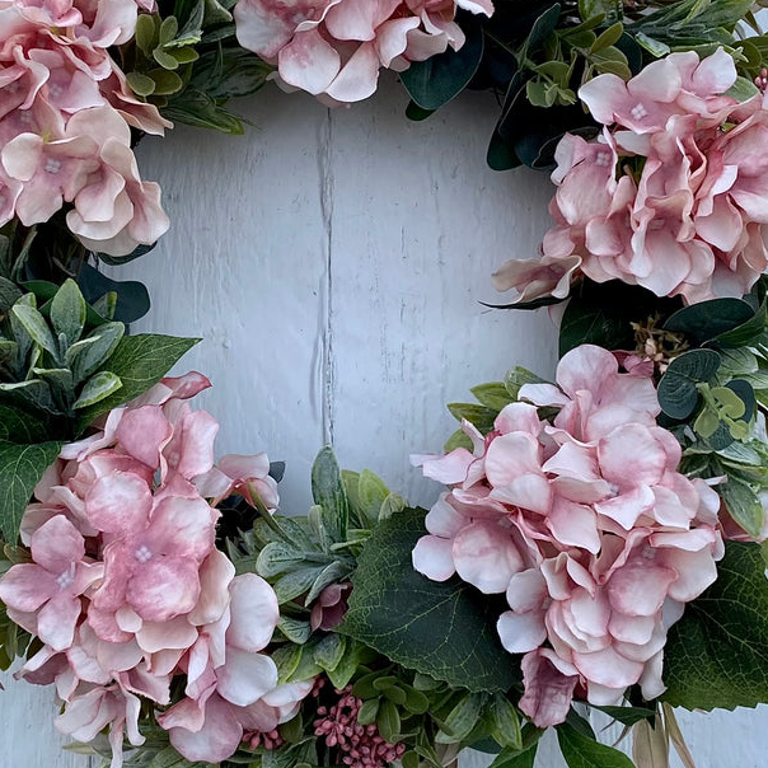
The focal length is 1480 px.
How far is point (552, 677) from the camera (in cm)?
56.3
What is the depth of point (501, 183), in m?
0.64
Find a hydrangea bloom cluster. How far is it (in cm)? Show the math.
Position in the image: (150, 584)
Opposite edges: (122, 406), (185, 755)
Size in the image = √((185 − 122)² + (755 − 406)²) = 355 px
Real size ≈ 13.2 cm
Distance = focal length × real size ÷ size in the image = 1480 × 13.2 ÷ 355 = 55.0 cm
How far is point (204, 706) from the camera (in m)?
0.55
